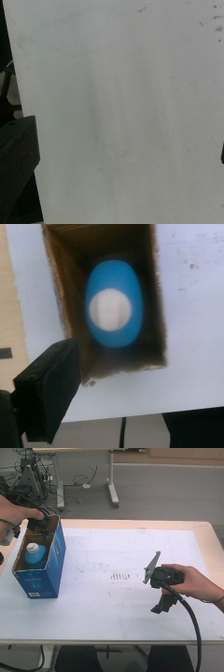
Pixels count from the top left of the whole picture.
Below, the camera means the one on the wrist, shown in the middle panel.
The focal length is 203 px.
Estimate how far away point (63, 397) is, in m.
0.082
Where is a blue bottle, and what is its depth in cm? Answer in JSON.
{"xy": [115, 330], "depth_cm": 15.8}
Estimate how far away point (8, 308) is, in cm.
37.0
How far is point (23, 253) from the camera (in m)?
0.348
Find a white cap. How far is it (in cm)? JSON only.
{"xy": [110, 309], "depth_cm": 15.3}
